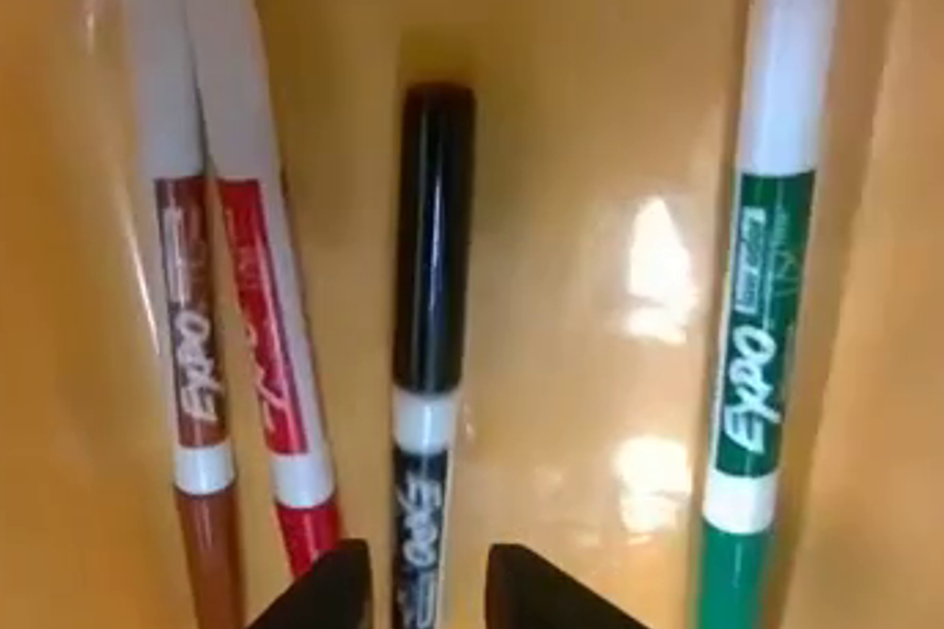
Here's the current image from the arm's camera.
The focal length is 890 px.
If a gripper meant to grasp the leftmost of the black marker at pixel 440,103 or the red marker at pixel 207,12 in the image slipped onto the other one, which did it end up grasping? the black marker
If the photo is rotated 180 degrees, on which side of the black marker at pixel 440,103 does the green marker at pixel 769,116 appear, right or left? left
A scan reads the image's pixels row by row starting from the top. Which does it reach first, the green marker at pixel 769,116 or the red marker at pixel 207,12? the red marker
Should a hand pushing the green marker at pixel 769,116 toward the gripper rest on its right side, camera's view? yes
